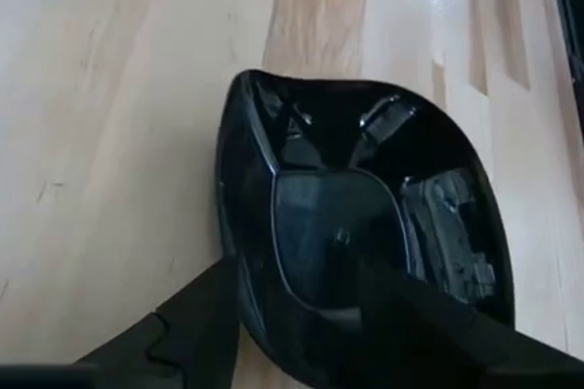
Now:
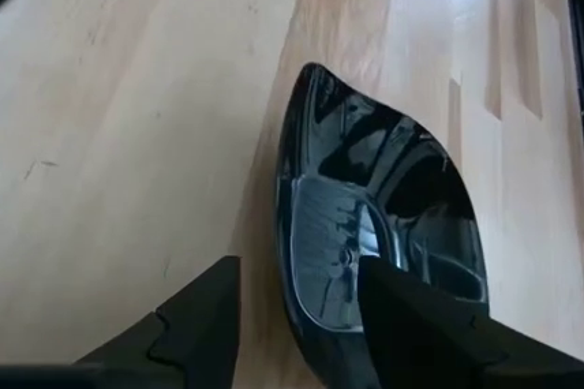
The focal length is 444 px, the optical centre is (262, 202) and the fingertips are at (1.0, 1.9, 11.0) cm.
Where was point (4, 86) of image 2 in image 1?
[11, 117]
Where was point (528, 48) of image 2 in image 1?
[512, 21]
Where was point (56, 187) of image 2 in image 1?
[67, 206]
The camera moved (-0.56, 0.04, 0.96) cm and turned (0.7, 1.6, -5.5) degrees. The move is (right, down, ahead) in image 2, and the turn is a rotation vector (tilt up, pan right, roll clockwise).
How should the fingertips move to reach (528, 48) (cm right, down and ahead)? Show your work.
In image 1: (512, 21)
Lens distortion: small
Corrected for the turn = (512, 21) rotated by (-0.7, -1.6, 5.5) degrees = (510, 54)
Disparity in x = 510 - 528 = -18 px
Pixels from centre = 510 - 262 = 248 px
Depth = (focal length * move right - pixels from centre * move ahead) / disparity = (444 * (-0.56) - 248 * 0.96) / (-18) = (-248.64 - 238.08) / (-18) = -486.72 / (-18) = 27.0 cm
Right of the camera ≈ 16.4 cm
Down from the camera ≈ -9.5 cm
Offset = (right, down, depth) - fingertips = (16.4, -9.5, 27.0) - (1.0, 1.9, 11.0) = (15.4, -11.4, 16.0) cm
If I closed now, would that point be between the fingertips? no
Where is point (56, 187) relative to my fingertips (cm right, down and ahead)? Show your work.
In image 1: (67, 206)
Lens distortion: small
Corrected for the turn = (67, 206) rotated by (-0.7, -1.6, 5.5) degrees = (52, 192)
Disparity in y = 192 - 187 = 5 px, too small to triangulate
Depth ≈ 9.5 cm
Right of the camera = (x - centre x) * depth / focal length = (56 - 262) * 9.5 / 444 = -4.4 cm
Down from the camera = (y - centre y) * depth / focal length = (187 - 202) * 9.5 / 444 = -0.3 cm
Offset = (right, down, depth) - fingertips = (-4.4, -0.3, 9.5) - (1.0, 1.9, 11.0) = (-5.4, -2.2, -1.5) cm
If I closed now, would that point be between the fingertips? no
